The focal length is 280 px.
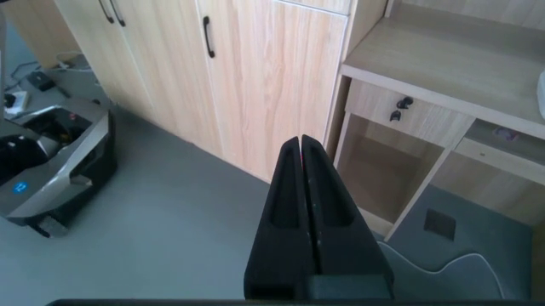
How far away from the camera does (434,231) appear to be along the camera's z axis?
1039 mm

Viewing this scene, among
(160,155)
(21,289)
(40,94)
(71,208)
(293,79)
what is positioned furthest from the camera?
(40,94)

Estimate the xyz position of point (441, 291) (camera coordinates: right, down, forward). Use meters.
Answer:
(0.561, 0.439, 0.912)

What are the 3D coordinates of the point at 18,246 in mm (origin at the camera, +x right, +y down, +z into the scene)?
(-884, 309, 977)

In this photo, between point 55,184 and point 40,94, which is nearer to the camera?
point 55,184

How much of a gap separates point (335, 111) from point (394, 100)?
15.3 cm

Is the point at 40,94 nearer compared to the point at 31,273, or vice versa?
the point at 31,273

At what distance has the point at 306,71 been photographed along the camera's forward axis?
26.98 inches

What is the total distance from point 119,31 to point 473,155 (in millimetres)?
1121

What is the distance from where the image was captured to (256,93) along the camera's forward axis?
812mm

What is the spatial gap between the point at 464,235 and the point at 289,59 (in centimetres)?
92.2

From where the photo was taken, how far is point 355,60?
2.089ft

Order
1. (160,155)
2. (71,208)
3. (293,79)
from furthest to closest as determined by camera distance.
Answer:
1. (160,155)
2. (71,208)
3. (293,79)

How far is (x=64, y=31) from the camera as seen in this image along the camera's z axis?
1529 millimetres

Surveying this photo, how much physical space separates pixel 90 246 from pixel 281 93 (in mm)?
849

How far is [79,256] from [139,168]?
38.1 cm

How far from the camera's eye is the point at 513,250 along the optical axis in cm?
99.3

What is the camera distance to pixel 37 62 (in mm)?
1627

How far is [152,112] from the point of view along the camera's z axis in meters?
1.22

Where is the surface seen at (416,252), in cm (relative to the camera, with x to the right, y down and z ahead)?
(52.0, 33.7, 99.0)

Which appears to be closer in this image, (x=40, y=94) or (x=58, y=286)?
(x=58, y=286)

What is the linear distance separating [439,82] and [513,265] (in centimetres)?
80.8

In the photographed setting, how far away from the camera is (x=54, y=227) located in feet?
3.10
